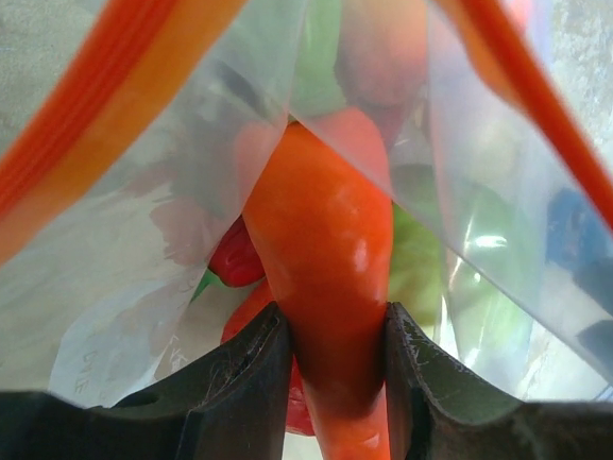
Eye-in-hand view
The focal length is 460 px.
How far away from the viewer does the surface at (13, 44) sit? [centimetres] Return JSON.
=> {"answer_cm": 15.3}
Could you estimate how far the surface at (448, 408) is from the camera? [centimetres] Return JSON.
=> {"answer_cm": 6.5}
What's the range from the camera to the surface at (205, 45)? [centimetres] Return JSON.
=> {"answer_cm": 17.5}
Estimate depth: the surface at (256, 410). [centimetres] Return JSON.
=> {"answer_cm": 8.5}
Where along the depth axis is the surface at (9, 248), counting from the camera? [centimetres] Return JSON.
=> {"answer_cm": 16.5}
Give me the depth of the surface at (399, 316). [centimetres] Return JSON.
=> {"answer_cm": 12.1}
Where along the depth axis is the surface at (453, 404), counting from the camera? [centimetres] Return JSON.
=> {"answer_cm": 6.8}
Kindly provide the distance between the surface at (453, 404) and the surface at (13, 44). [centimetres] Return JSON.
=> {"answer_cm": 16.4}
